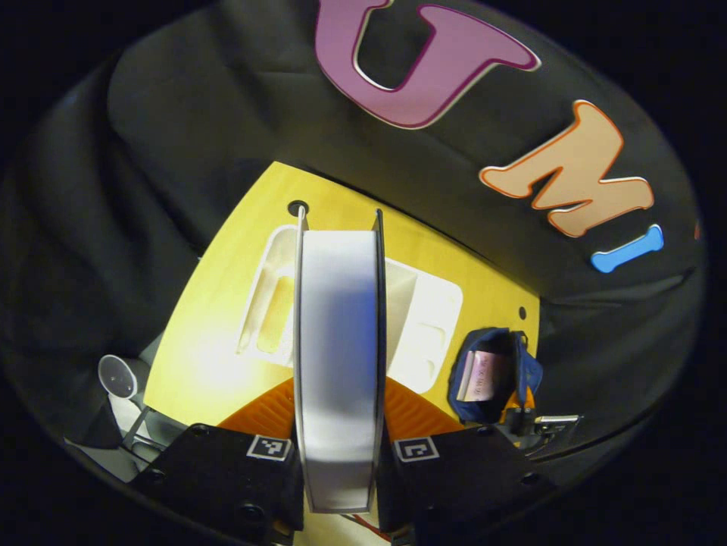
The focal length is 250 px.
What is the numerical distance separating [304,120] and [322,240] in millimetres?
396

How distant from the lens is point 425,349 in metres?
0.398

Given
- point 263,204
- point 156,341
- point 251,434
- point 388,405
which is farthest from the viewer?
point 156,341

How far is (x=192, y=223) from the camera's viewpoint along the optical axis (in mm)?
635

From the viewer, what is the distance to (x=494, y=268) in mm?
756

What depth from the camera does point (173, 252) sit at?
654 millimetres

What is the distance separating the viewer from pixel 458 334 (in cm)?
61.9

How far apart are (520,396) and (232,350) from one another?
2.060ft

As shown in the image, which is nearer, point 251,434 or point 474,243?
point 251,434

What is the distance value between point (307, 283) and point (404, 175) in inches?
17.07

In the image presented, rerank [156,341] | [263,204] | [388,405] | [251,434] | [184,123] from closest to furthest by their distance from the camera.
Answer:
[251,434] < [388,405] < [184,123] < [263,204] < [156,341]

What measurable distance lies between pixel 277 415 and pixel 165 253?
0.838 meters

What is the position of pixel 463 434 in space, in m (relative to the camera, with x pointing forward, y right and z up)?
(0.066, 0.040, -0.068)

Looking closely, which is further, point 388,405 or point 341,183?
point 341,183

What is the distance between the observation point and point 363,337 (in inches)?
3.92

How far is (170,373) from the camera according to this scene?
32.6cm

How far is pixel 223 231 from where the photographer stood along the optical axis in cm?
46.8

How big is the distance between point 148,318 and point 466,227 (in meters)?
1.157

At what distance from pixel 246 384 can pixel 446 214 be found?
24.23 inches

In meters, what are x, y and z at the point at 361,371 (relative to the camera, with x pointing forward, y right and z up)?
(0.096, 0.000, -0.048)

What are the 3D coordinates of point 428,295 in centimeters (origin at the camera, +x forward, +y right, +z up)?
(41.8, 11.5, -4.4)

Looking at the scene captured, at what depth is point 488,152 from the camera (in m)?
0.300
